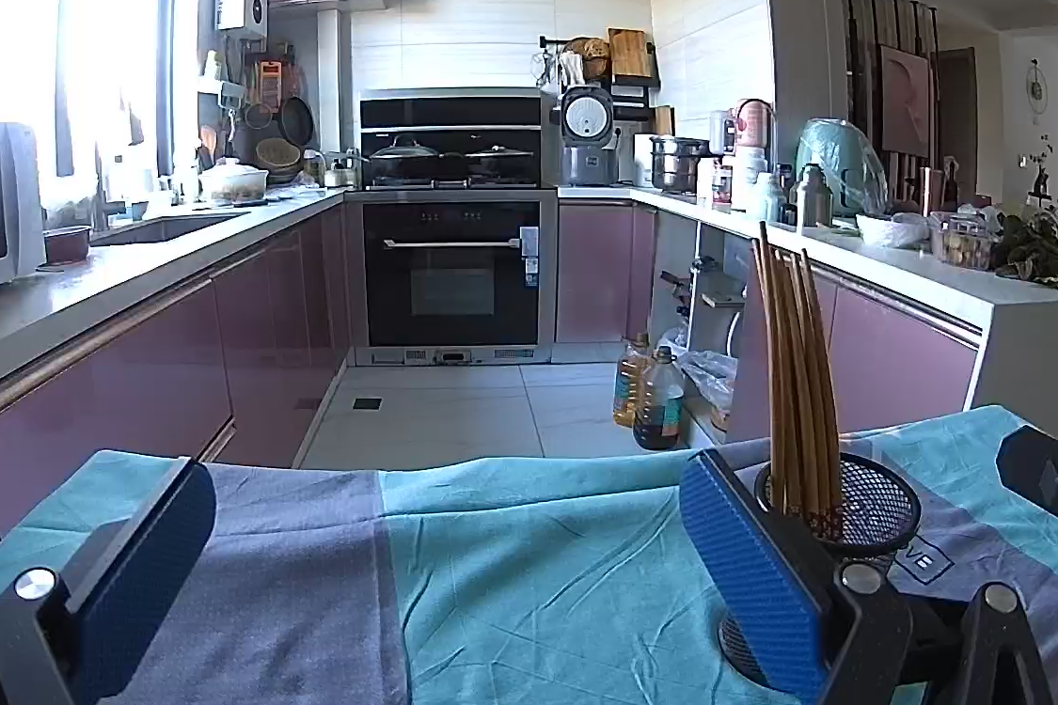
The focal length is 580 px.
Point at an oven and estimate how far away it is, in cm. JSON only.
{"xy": [455, 274], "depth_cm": 246.8}
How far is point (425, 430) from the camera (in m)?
1.994
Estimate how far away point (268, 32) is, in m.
2.621
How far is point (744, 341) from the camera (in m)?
1.415
